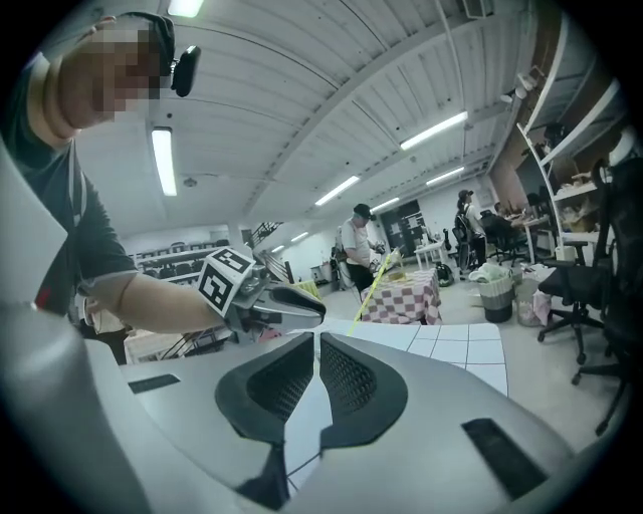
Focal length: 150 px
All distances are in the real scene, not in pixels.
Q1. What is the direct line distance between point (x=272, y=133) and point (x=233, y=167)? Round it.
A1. approximately 3 ft

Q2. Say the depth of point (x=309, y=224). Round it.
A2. approximately 17 ft

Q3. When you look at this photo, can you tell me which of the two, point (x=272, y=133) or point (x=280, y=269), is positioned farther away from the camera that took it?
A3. point (x=280, y=269)

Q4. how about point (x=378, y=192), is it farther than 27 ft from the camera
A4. no

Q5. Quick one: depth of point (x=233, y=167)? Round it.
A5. approximately 7 ft

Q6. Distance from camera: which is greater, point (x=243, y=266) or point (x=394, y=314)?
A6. point (x=394, y=314)

